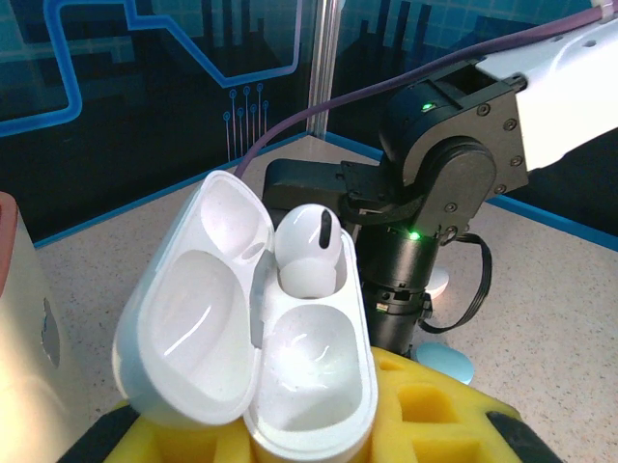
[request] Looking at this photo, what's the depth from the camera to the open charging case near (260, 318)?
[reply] 71 millimetres
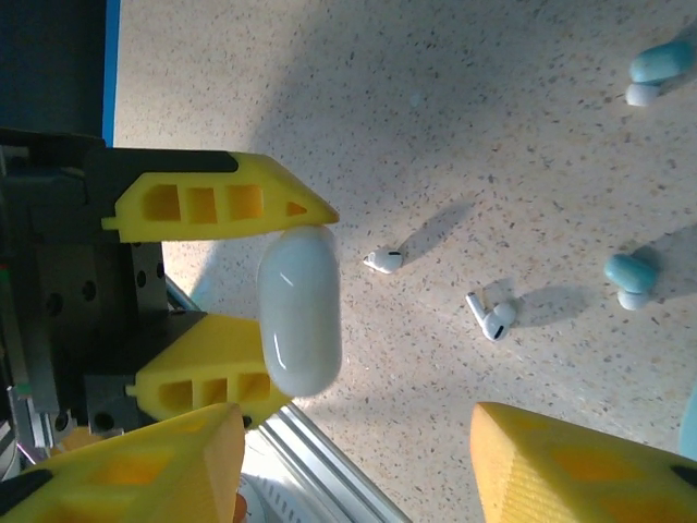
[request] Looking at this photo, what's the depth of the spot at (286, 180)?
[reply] 128 millimetres
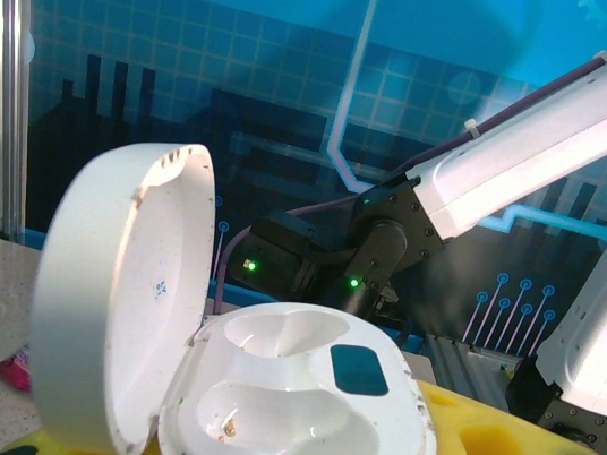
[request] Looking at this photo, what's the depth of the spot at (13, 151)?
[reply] 686 millimetres
